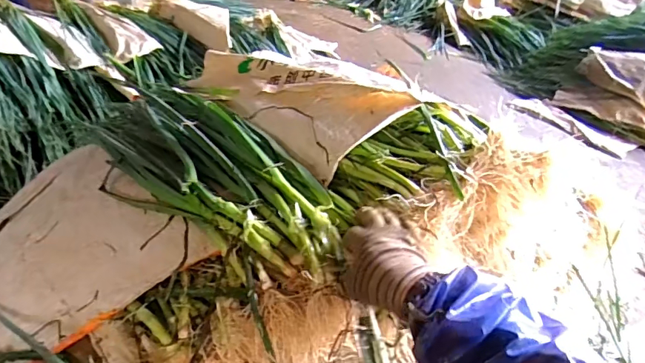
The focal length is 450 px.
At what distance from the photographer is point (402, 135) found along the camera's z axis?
0.690m

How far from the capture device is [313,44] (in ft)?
6.374

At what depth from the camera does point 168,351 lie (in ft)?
1.739

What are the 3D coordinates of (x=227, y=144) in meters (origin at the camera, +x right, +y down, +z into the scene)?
(-0.147, -0.057, 0.700)

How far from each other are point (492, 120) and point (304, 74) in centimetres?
131.7

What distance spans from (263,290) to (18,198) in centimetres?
63.5

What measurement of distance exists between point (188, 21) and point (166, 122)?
1.099 meters

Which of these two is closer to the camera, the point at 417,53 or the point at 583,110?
the point at 583,110

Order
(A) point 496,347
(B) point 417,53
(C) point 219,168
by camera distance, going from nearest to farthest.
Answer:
(A) point 496,347 < (C) point 219,168 < (B) point 417,53

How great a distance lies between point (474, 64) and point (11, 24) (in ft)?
6.699

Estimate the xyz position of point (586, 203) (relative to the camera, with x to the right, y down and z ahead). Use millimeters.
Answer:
(586, 49, 1000)

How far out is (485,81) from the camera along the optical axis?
7.286 ft

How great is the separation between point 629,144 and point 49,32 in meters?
2.128

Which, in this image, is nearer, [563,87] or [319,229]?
[319,229]

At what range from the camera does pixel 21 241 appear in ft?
2.415

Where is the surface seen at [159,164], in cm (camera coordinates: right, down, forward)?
(-25.5, -2.6, 70.5)

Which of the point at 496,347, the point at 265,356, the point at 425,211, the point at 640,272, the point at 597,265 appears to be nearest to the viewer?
the point at 496,347

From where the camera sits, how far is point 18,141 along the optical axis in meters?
1.146

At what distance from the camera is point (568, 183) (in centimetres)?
162.1

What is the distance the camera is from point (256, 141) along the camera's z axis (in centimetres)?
69.2

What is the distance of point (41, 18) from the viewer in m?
1.492

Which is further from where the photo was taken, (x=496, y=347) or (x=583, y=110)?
(x=583, y=110)

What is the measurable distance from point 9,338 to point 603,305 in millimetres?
1091
